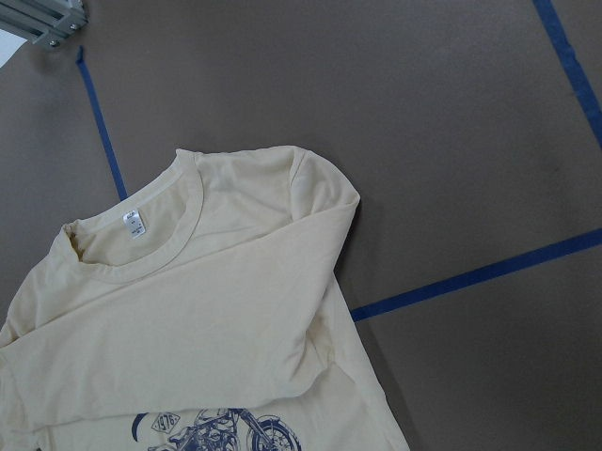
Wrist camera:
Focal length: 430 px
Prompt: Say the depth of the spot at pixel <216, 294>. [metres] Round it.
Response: 0.40

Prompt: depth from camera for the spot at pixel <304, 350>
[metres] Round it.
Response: 0.35

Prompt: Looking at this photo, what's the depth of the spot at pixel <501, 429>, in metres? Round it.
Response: 0.31

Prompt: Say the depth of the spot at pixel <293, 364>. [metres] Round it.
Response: 0.34

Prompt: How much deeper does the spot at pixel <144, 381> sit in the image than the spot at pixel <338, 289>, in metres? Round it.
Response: 0.08

